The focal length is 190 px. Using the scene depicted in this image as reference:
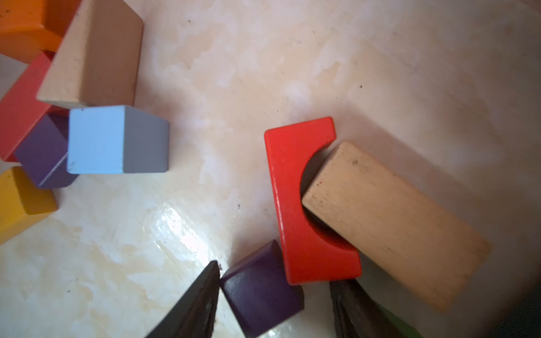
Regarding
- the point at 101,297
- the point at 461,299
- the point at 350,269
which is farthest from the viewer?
the point at 101,297

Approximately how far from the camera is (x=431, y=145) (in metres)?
0.096

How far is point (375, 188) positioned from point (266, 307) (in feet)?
0.211

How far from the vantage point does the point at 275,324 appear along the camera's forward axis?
0.273 ft

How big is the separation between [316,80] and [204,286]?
0.108m

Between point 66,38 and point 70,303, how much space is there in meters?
0.142

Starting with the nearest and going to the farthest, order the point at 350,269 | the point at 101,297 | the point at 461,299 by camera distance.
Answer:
the point at 350,269, the point at 461,299, the point at 101,297

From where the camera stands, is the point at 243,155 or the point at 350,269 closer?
the point at 350,269

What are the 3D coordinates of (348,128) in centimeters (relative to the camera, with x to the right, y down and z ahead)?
(4.2, -2.0, 10.2)

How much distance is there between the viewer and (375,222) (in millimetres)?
72

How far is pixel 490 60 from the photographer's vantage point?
0.093 m

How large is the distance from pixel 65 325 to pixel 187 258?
8.9 cm

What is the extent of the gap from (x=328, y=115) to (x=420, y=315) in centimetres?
10.2

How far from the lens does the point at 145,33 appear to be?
0.395 feet

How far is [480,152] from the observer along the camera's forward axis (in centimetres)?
9.2

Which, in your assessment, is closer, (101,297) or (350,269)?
(350,269)

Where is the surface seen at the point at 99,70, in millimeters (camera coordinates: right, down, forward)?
(-89, -48, 99)

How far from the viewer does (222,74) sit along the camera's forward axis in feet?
0.369

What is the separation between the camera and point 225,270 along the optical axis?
109mm

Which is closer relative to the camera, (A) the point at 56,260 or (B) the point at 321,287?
(B) the point at 321,287

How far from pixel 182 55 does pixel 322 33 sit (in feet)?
0.276

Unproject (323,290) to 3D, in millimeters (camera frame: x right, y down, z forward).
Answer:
(27, 58, 101)

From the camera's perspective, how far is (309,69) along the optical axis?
105mm
